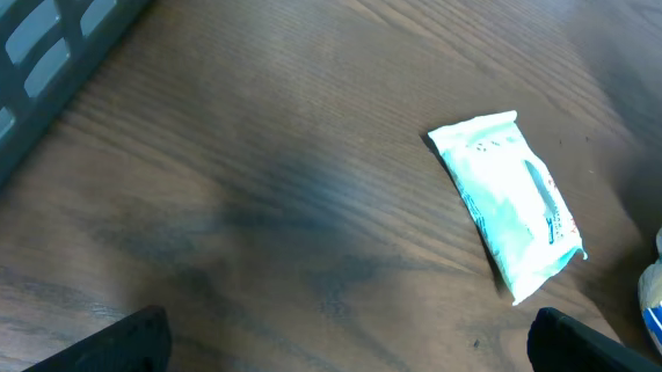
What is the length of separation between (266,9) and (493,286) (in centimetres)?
23.7

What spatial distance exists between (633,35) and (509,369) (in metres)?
0.449

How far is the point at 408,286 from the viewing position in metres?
0.219

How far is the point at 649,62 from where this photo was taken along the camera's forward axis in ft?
1.418

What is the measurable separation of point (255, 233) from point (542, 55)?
32.8 centimetres

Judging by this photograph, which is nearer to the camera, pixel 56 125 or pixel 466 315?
pixel 56 125

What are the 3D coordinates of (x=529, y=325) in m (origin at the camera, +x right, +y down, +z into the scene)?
(0.131, 0.092, 0.240)

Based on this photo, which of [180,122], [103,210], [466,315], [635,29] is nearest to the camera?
[103,210]

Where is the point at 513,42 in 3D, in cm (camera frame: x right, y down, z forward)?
(17.1, -13.5, 34.6)

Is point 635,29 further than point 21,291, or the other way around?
point 635,29

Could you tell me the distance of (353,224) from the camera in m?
0.221

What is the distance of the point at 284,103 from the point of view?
233 mm

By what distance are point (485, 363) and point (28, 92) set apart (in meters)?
0.266

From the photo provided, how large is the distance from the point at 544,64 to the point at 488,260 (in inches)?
8.69

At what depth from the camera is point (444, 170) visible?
261 mm

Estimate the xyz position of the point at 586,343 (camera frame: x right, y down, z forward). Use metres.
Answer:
(0.051, 0.032, 0.072)

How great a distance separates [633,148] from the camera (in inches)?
14.04

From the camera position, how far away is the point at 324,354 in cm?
18.9

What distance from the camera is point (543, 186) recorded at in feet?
0.794

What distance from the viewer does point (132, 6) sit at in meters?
0.207

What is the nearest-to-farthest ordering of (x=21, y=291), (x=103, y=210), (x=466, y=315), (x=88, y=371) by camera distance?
1. (x=88, y=371)
2. (x=21, y=291)
3. (x=103, y=210)
4. (x=466, y=315)

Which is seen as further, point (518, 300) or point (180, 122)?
point (518, 300)

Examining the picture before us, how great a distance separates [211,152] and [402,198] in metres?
0.118
